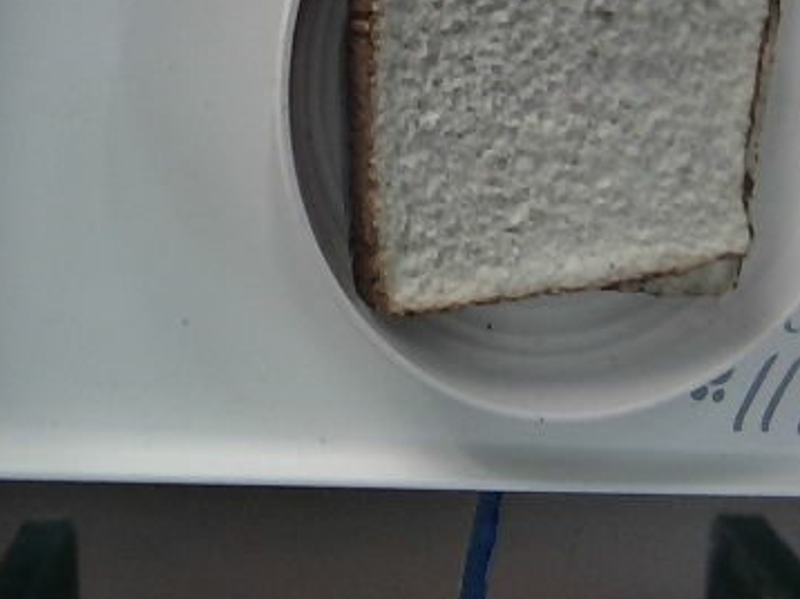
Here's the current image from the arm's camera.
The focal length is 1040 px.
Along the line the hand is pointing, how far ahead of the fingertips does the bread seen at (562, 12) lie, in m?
0.107 meters ahead.
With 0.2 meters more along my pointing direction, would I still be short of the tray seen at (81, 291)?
no
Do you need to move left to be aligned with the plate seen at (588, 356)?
no
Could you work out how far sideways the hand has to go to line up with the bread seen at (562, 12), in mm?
For the bread seen at (562, 12): 51 millimeters right.
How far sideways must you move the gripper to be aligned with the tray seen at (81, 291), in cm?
7.0 centimeters left, more or less.
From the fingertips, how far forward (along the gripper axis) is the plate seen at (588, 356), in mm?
Looks like 146 millimeters.
